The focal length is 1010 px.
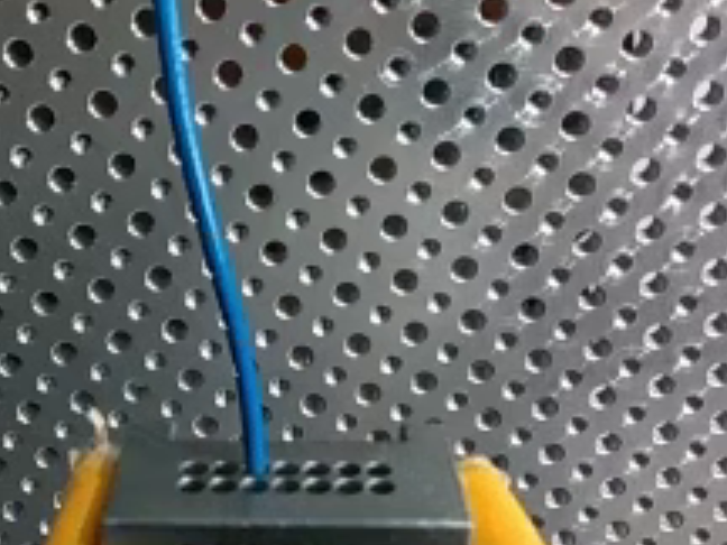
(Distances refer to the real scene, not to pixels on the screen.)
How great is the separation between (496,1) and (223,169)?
9.7 cm

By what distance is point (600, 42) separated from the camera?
0.316m

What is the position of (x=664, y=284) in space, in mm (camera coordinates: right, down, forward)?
(101, 4, 352)

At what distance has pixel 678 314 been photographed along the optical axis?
356 millimetres

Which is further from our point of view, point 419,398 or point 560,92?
point 419,398

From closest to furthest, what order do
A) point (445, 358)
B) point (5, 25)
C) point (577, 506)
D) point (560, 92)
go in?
point (5, 25) < point (560, 92) < point (445, 358) < point (577, 506)

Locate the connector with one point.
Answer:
(287,516)

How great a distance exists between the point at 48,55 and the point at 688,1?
19.0 centimetres

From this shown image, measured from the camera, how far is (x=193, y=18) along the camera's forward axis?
302mm

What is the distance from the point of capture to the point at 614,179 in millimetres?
334

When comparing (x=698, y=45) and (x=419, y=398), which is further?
(x=419, y=398)

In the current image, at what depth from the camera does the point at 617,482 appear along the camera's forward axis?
0.388m

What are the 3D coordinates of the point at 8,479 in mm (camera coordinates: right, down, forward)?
(-132, 77, 363)

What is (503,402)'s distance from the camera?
0.364 metres

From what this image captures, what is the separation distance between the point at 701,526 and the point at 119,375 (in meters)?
0.227

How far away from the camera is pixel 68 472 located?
0.364 meters

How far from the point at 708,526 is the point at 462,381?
11.7 cm

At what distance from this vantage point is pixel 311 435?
36.5cm
